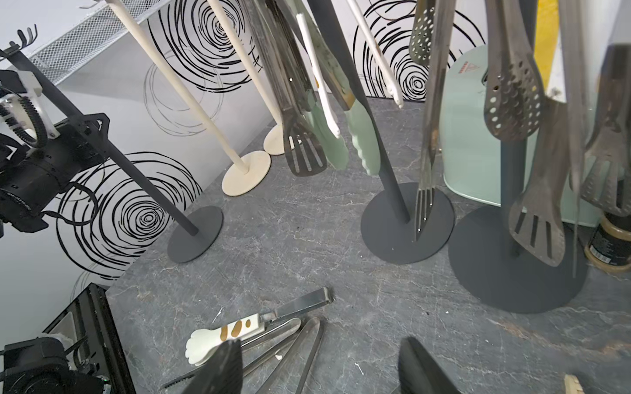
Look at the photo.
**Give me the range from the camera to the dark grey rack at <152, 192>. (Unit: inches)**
Looking through the camera, the dark grey rack at <152, 192> is about 22.1 in away.

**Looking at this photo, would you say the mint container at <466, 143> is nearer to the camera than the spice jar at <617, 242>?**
No

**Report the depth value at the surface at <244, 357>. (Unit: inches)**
Along the camera's viewing axis, the surface at <244, 357> is 17.1 in out.

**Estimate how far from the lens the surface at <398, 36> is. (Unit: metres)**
The surface at <398, 36> appears at a camera distance of 0.587 m.

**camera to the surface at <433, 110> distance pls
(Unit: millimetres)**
The distance from the camera to the surface at <433, 110> is 171 mm.

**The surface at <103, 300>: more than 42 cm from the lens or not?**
Yes

